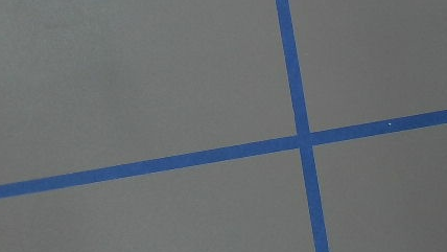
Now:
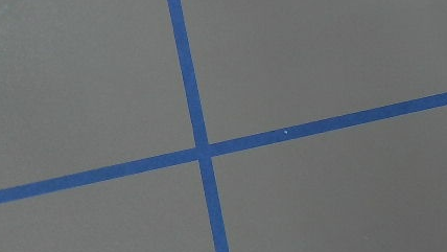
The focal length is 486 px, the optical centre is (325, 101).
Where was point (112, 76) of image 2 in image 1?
[216, 60]
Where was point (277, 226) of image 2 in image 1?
[377, 221]
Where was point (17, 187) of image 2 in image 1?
[122, 166]
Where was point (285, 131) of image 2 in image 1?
[389, 123]
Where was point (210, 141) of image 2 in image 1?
[311, 130]
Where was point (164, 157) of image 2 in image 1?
[265, 143]
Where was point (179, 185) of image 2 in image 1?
[279, 173]
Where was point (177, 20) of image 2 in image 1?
[281, 4]
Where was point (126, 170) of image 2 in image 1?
[228, 155]
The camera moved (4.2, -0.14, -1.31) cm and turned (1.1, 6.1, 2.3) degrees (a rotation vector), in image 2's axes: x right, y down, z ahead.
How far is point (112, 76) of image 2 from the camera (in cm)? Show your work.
Same point in image 1: (216, 60)
Lens distortion: small
Without the rotation = (216, 60) rotated by (-1.1, -6.1, -2.3) degrees = (159, 74)
Shift in x = 159 - 112 = 47 px
Pixels from centre = 159 - 325 = -166 px
Depth = (focal length * move right - pixels from centre * move ahead) / shift = (486 * 4.2 - (-166) * (-1.31)) / 47 = (2041.2 - 217.46) / 47 = 1823.74 / 47 = 38.8 cm
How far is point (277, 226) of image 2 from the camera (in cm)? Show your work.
Same point in image 1: (377, 221)
Lens distortion: small
Without the rotation = (377, 221) rotated by (-1.1, -6.1, -2.3) degrees = (330, 229)
Shift in x = 330 - 277 = 53 px
Pixels from centre = 330 - 325 = 5 px
Depth = (focal length * move right - pixels from centre * move ahead) / shift = (486 * 4.2 - 5 * (-1.31)) / 53 = (2041.2 - (-6.55)) / 53 = 2047.75 / 53 = 38.6 cm
